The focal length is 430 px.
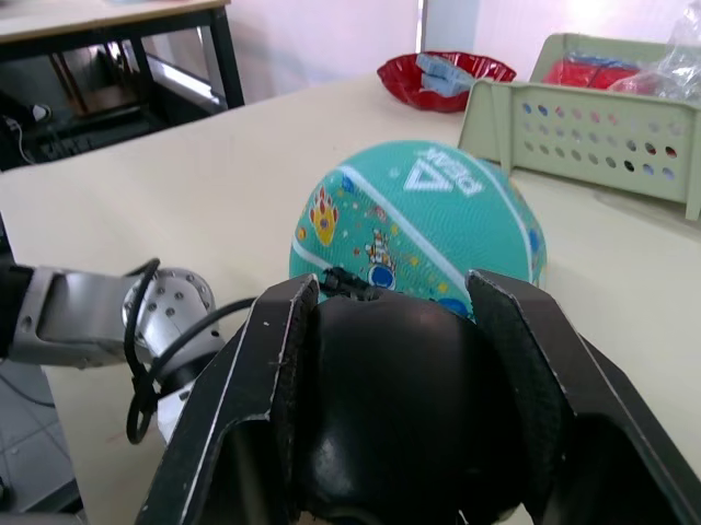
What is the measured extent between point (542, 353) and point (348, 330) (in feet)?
0.105

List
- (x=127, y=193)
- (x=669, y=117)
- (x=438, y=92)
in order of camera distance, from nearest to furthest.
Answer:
1. (x=669, y=117)
2. (x=127, y=193)
3. (x=438, y=92)

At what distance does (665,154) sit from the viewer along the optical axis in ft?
1.468

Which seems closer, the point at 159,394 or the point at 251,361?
the point at 251,361

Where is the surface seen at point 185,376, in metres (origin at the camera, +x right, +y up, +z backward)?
(-0.100, -0.072, -0.250)

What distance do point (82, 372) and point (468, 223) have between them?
0.329m

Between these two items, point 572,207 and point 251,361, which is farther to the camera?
point 572,207

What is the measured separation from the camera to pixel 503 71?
2.518 ft

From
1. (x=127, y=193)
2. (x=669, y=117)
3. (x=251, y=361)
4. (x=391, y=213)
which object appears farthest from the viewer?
(x=127, y=193)

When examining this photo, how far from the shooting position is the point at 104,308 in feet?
0.889

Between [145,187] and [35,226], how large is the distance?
136 mm

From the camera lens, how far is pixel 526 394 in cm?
6.6

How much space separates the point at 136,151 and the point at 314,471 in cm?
71.6

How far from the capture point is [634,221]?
1.533ft

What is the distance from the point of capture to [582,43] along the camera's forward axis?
25.64 inches

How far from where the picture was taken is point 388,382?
0.228 ft

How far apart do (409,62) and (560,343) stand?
33.42 inches

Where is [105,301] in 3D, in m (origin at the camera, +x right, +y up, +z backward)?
(-0.162, -0.030, -0.273)

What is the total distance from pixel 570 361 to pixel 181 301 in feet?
0.846

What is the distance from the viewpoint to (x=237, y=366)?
0.206 ft

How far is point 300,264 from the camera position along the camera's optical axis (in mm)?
283

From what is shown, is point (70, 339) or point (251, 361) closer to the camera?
point (251, 361)

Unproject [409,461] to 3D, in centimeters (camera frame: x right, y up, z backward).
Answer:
(0.8, -3.1, -6.3)
